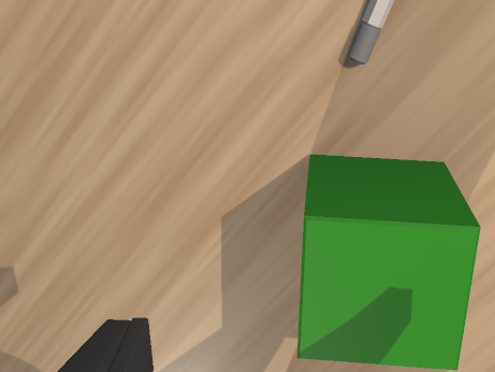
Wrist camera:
Relative to the gripper, how far over to the left or right is the surface at (106, 173)?
a) 9.9 cm left
b) 9.9 cm right
Answer:
a
aim check on the block seen at (384, 262), tolerance 1 cm
a) Yes
b) No
Answer:
b
I need to know which of the surface at (353, 366) and the surface at (249, 197) is closer to the gripper fingertips.
a) the surface at (353, 366)
b) the surface at (249, 197)
Answer:
b
How much reach is still needed along the approach axis to get level with the block seen at (384, 262)?
a) 3.9 cm
b) 6.4 cm
Answer:
b
Along the gripper's pointing direction, would the surface at (106, 173) lie beyond a 6 cm advance?
a) Yes
b) No
Answer:
a
